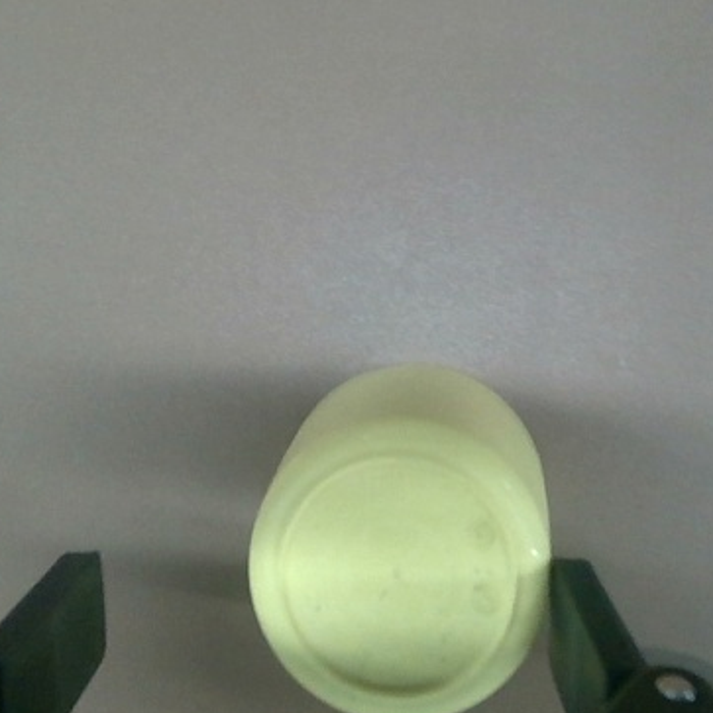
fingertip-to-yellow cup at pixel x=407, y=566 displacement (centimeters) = right: 1.5; up: 1.5; back: 2.5
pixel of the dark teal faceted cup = no dark teal faceted cup in this image
